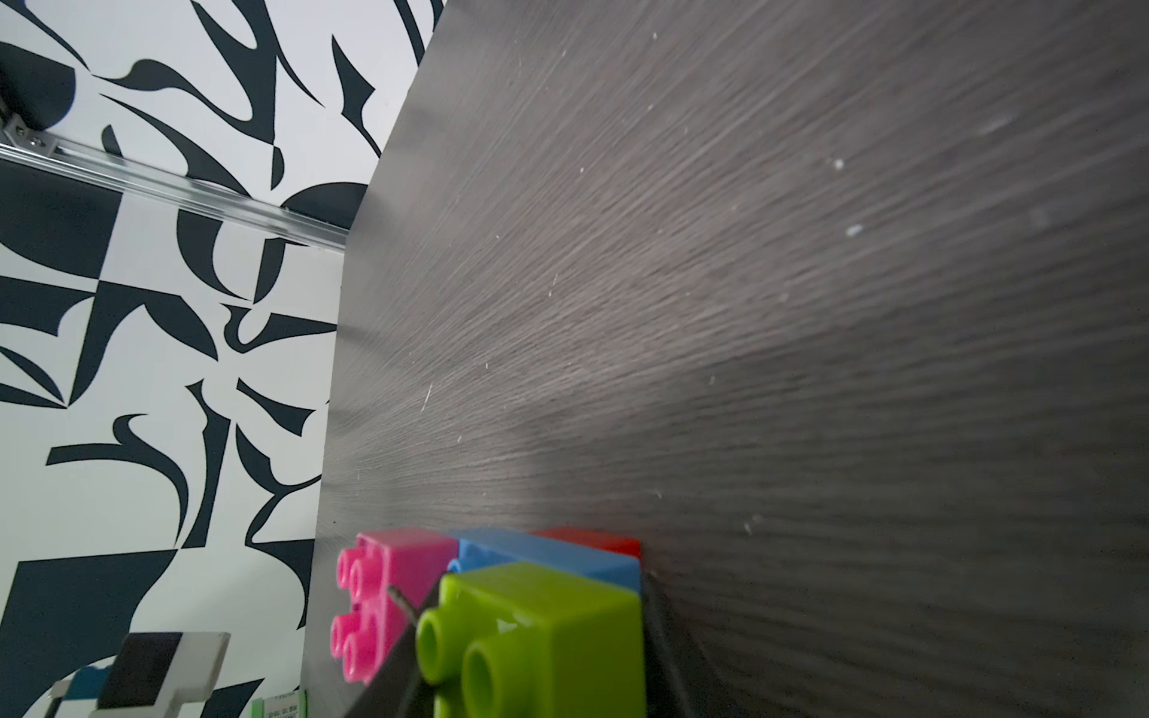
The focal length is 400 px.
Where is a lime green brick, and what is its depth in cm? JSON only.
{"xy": [528, 641], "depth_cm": 5.9}
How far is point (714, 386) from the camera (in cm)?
9.8
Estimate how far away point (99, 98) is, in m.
0.489
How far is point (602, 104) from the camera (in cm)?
15.1
